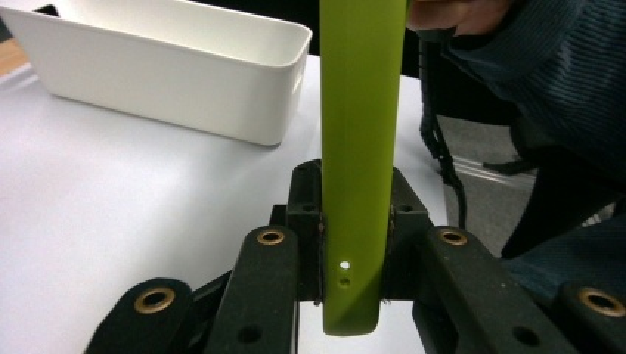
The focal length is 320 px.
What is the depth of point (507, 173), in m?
1.335
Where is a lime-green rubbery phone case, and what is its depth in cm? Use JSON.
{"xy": [362, 24], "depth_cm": 6.2}
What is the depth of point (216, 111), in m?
0.306
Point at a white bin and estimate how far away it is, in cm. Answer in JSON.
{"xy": [188, 64], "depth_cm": 27.4}
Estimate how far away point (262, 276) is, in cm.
6.1
